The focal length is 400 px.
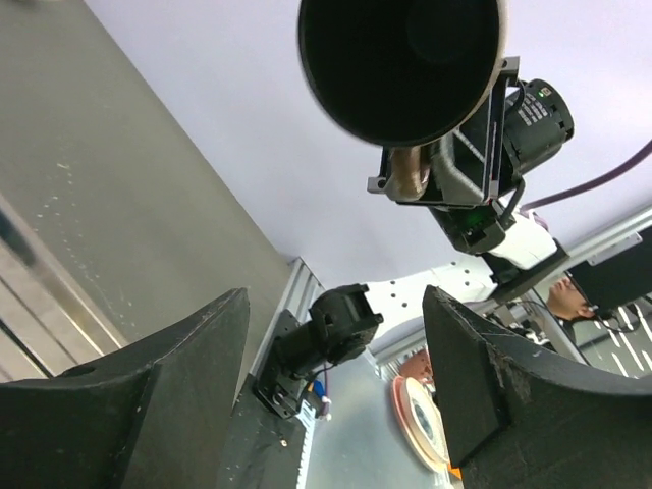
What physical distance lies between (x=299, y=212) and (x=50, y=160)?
465 mm

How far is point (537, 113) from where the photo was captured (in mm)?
298

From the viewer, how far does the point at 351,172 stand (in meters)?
0.778

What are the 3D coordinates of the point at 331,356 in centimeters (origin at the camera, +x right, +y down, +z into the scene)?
(0.0, 14.4, 51.8)

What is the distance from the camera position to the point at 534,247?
1.667 feet

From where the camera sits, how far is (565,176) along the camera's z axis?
0.753 metres

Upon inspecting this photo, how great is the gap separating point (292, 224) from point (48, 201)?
486mm

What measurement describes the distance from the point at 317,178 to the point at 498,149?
0.565 meters

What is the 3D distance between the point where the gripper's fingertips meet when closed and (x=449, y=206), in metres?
0.130

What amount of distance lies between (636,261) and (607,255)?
0.053 meters

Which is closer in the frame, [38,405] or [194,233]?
[38,405]

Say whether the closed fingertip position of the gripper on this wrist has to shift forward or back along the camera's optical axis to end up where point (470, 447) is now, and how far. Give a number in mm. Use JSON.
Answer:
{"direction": "back", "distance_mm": 56}

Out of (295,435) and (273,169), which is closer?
(295,435)

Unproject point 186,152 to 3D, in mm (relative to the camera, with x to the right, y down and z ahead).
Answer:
(-250, -161, 687)

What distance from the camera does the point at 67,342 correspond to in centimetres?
31.4

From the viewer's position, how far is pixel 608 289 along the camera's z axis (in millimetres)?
883

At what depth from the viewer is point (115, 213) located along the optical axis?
44.6 cm

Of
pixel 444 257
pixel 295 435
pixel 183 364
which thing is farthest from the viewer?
pixel 444 257

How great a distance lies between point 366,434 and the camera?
677mm

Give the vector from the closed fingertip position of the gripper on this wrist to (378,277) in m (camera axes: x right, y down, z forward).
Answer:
(0.100, 0.050, 0.706)

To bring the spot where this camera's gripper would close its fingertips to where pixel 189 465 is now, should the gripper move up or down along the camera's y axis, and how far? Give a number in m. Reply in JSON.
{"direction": "down", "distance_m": 0.032}

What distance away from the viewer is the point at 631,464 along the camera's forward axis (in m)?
0.047

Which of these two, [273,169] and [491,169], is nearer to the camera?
[491,169]

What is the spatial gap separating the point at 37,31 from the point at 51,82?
0.301 ft

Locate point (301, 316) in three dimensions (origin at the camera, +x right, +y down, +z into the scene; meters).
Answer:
(-0.054, 0.127, 0.710)

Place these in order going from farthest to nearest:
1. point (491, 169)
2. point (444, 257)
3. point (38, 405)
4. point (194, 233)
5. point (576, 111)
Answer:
point (444, 257)
point (576, 111)
point (194, 233)
point (491, 169)
point (38, 405)

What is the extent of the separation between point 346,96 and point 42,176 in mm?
365
